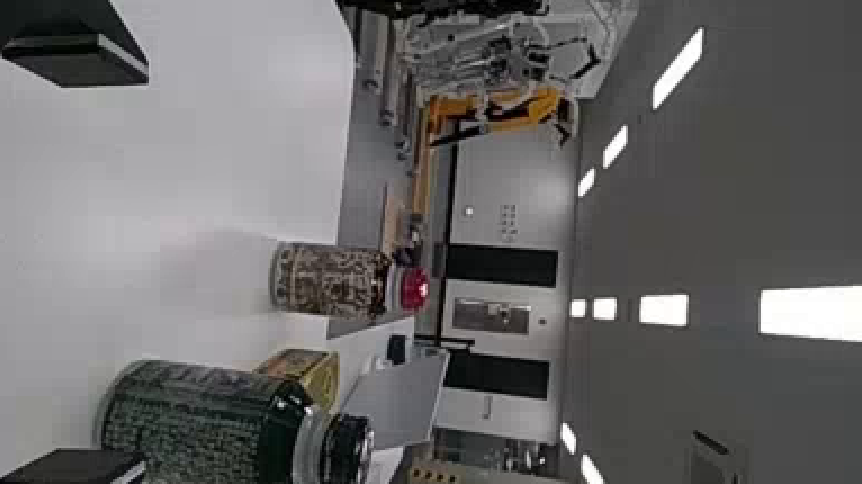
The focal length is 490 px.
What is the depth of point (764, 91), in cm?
341.8
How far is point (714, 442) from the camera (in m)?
3.574
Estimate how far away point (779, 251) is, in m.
3.043
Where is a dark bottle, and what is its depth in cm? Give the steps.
Pixel: (203, 431)
Edge pixels: (101, 419), (369, 455)
Span in the image = √((369 − 101)² + (455 − 419)²) = 270 px
Physical span ≈ 13.8 cm
Distance = focal length × physical span ÷ span in the image = 490 × 13.8 ÷ 270 = 25.0 cm
